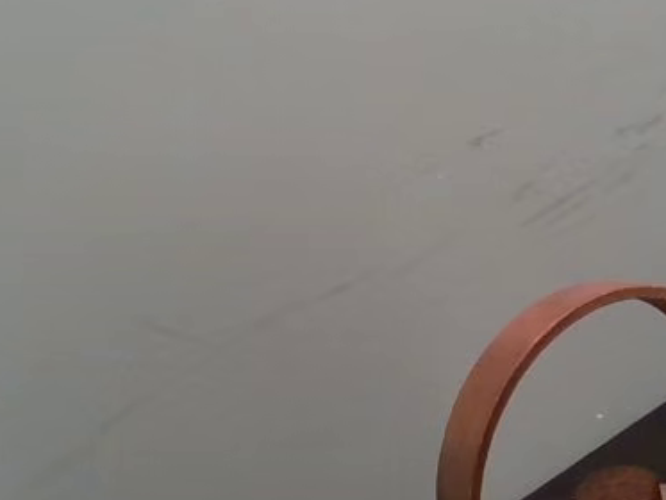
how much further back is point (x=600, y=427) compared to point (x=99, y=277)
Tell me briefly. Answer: Along the optical axis, point (x=600, y=427) is offset behind point (x=99, y=277) by 8.3cm.
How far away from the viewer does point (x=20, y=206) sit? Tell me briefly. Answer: The estimated depth of point (x=20, y=206) from the camera is 36.6cm.
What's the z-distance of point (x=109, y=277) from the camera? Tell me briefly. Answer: Point (x=109, y=277) appears at a camera distance of 37.9cm.
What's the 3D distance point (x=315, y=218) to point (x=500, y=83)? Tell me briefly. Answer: Point (x=500, y=83) lies at a distance from point (x=315, y=218) of about 13.8cm.
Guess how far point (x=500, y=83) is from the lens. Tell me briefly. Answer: Along the camera's viewing axis, point (x=500, y=83) is 42.2cm out.
